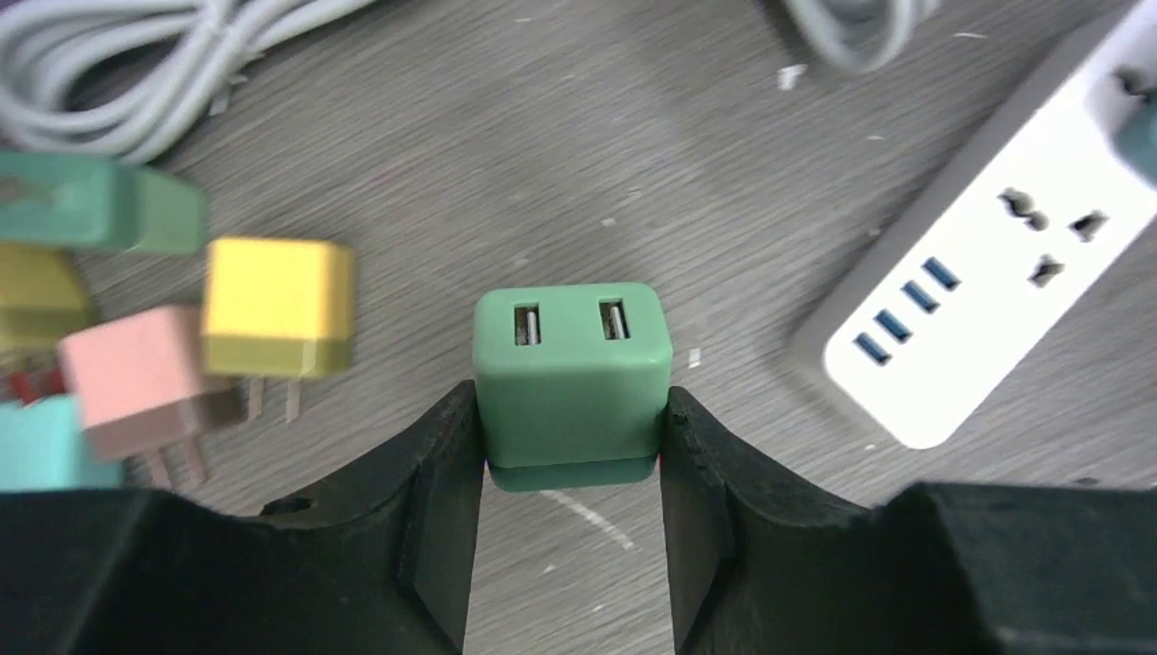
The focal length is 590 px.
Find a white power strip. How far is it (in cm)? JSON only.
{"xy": [1034, 210], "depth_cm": 17.9}
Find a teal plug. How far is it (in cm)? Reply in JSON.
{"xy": [86, 204], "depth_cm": 16.8}
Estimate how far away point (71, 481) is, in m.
0.189
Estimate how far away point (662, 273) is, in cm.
21.2
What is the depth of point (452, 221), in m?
0.212
